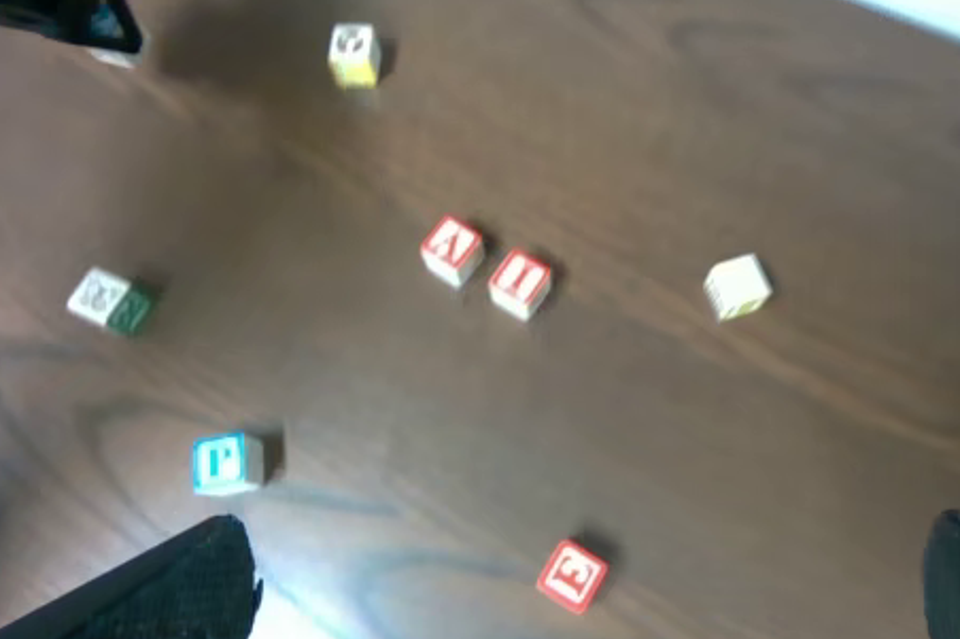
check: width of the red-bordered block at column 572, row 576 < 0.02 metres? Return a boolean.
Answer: false
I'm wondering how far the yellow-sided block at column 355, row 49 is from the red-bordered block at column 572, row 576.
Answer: approx. 403 millimetres
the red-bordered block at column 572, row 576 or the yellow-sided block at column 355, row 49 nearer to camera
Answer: the red-bordered block
